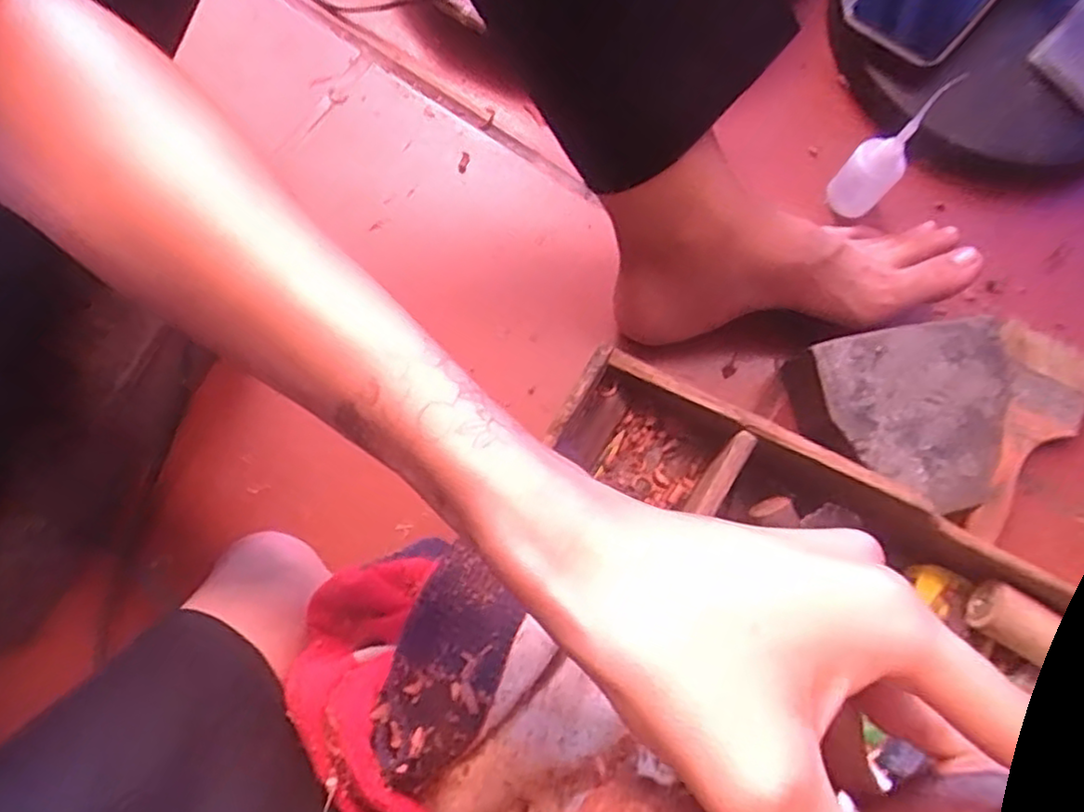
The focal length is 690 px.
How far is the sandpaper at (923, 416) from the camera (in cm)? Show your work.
Edge pixels: (821, 393), (1010, 393)
True size: about 11.5 cm
Size in pixels = 1010 - 821 = 189 px
Distance = focal length * true size / size in pixels = 690 * 11.5 / 189 = 42.0 cm
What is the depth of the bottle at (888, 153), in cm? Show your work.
Edge pixels: (967, 74), (834, 214)
True size: about 13.0 cm
Size in pixels = sqrt((967 - 834)^2 + (214 - 74)^2) = 193 px
Distance = focal length * true size / size in pixels = 690 * 13.0 / 193 = 46.5 cm
